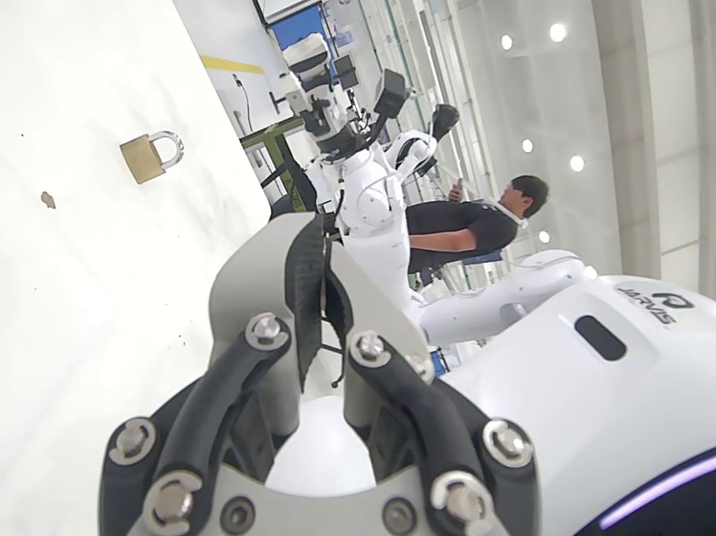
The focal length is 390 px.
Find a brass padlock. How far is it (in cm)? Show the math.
Location: (141, 154)
Endpoints: (146, 135), (163, 173)
Size in the image = √((163 - 146)² + (173 - 135)²) = 42 px
True size ≈ 4.2 cm
Depth = focal length × true size / size in the image = 390 × 4.2 / 42 = 39.0 cm
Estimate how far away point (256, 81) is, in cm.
429.5
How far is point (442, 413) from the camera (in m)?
0.074
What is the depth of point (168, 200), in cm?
46.6
